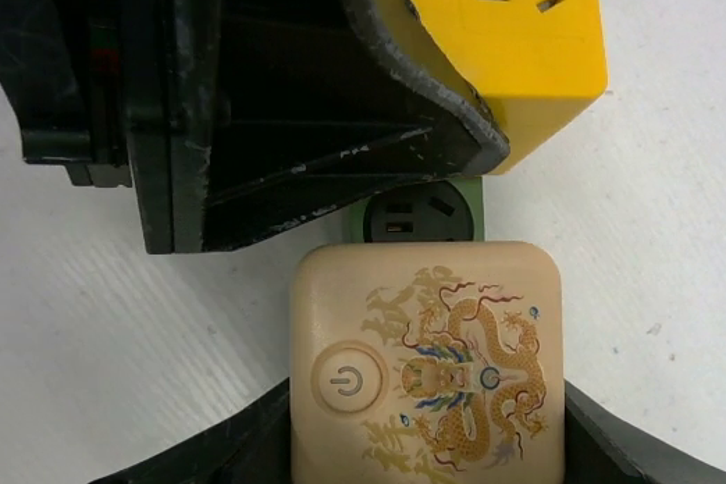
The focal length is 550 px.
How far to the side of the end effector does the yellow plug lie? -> right by 0.021 m
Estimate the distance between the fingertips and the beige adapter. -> 0.041 m
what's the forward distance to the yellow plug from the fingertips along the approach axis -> 0.042 m
